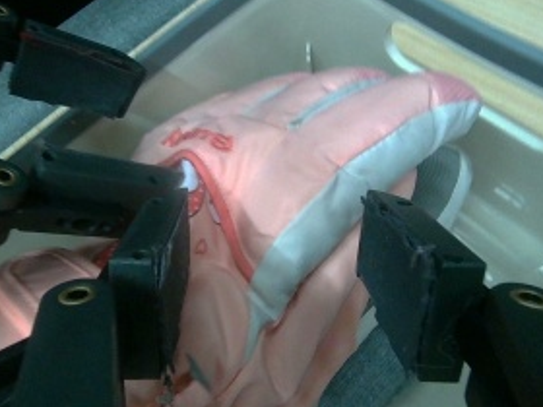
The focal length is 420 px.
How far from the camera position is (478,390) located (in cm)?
6.8

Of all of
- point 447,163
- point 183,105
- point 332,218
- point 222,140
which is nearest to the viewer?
point 332,218

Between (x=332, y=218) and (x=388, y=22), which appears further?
(x=388, y=22)

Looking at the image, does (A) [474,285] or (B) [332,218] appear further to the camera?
(B) [332,218]

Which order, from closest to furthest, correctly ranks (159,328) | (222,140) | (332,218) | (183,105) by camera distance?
(159,328) → (332,218) → (222,140) → (183,105)

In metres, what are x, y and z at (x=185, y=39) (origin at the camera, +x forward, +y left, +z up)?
(0.177, 0.037, 0.070)

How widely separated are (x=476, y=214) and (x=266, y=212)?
0.480 feet

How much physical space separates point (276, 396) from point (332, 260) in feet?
0.117

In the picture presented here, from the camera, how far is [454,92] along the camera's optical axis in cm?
13.2

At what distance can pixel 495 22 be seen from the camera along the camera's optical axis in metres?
0.260

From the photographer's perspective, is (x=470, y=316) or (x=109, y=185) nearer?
(x=470, y=316)

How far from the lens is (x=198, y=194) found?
119 mm

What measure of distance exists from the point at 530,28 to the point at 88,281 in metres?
0.285

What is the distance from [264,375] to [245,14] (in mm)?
155

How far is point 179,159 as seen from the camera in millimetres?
127

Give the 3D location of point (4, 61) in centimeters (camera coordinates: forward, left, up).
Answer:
(12.5, 8.4, 4.5)

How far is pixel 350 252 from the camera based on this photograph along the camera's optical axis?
0.106m

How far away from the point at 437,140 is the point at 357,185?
4.1cm

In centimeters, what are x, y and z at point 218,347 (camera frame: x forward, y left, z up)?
(9.2, 1.2, -3.2)

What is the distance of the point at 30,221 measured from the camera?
3.67 inches

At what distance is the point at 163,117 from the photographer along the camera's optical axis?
195mm

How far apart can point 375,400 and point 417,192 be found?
8.2 centimetres

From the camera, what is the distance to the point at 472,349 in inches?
2.77
